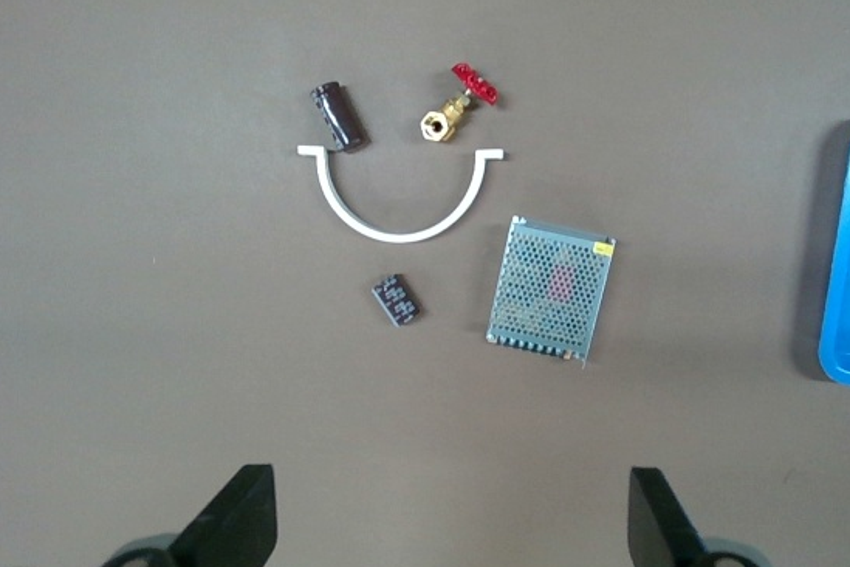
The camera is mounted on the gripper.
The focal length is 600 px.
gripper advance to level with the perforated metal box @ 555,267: 42cm
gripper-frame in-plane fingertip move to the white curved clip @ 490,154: Right 1cm / up 14cm
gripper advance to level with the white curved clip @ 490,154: 43cm
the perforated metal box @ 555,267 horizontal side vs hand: Right
